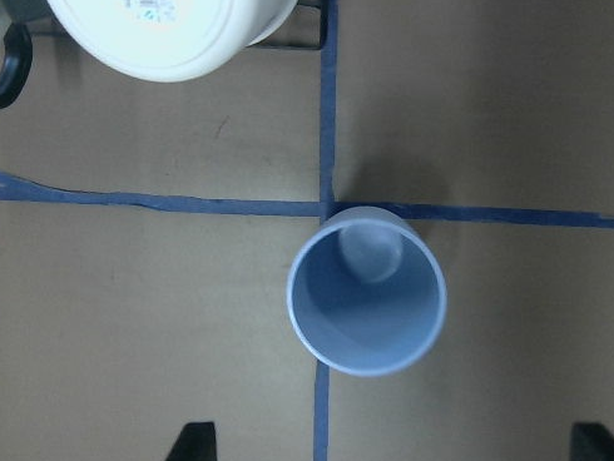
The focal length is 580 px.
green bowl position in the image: Not in the image
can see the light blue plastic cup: 1
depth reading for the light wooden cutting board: Not in this picture
